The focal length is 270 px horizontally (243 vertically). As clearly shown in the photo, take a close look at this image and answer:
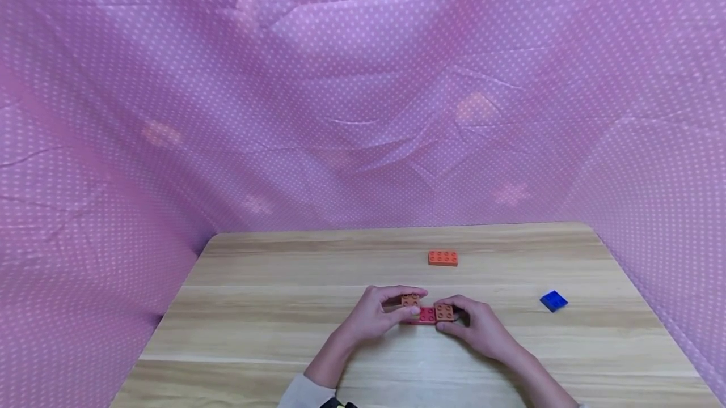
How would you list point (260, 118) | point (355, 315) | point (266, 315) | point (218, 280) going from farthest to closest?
point (218, 280) → point (266, 315) → point (260, 118) → point (355, 315)

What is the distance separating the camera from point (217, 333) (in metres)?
0.58

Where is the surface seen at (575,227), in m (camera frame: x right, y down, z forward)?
(0.512, 0.063, 0.670)

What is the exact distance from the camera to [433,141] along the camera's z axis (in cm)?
54.7

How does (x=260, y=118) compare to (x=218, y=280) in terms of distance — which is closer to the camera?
(x=260, y=118)

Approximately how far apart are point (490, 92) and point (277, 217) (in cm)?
58.5

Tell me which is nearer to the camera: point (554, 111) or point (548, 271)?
point (554, 111)

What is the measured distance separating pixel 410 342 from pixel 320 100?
51.6 centimetres

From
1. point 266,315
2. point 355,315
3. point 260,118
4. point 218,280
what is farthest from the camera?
point 218,280

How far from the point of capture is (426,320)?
1.743 feet

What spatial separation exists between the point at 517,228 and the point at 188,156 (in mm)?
788

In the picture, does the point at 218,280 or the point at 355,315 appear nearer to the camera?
the point at 355,315

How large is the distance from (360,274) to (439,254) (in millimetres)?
192

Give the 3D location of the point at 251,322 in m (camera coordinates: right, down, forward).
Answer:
(-0.250, 0.281, 0.585)

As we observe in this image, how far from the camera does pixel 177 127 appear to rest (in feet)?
1.71

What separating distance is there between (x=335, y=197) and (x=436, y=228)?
283 millimetres

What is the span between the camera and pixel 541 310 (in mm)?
538

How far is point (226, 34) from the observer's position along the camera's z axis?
0.40m

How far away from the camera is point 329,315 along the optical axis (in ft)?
1.86

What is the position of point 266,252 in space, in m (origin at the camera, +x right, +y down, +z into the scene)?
(-0.271, 0.142, 0.727)

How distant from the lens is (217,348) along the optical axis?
551mm

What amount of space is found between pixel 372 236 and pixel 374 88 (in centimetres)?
40.8

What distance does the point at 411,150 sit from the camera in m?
0.55
